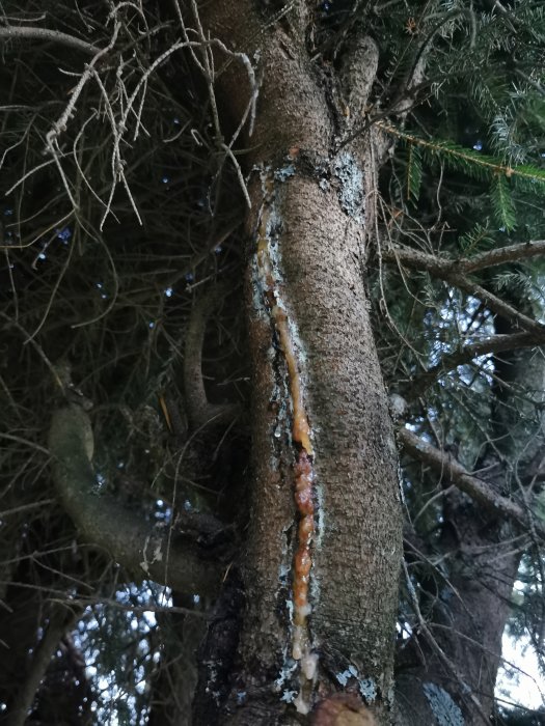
Q: The vertical crack in bark, length end to end? Roughly is fine.
A: I'd put the vertical crack in bark at 3 feet.
Q: teleop here, will the tree branch at column 121, row 521 fit between the pads at 0.6 feet open?
A: Yes.
Q: Tell me if the conifer branch at column 458, row 282 is wider than 0.16 feet.
A: No.
